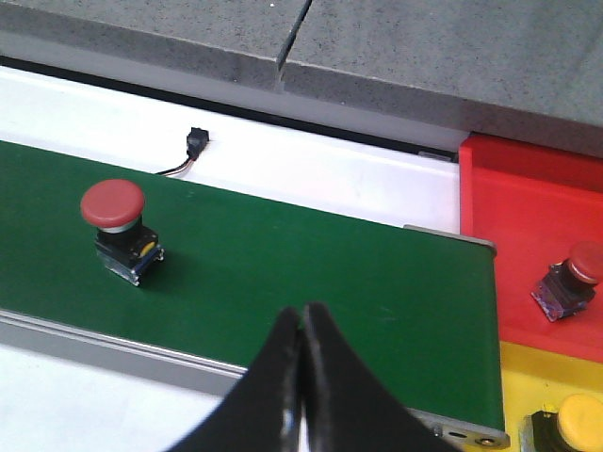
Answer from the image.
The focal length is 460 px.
After a 90-degree counterclockwise rotation of the image, is the red button at (111, 202) positioned below or above the yellow button at (580, 410)?
[1] above
[2] below
2
Suppose a grasp at the current spot misses the red button at (111, 202). Seen from the camera, which side of the empty grasp is the red button at (111, 202) on, left or right?
[1] right
[2] left
2
If the gripper needs to reach the yellow button at (580, 410), does it go left or right from the camera's viewpoint?
[1] left
[2] right
2
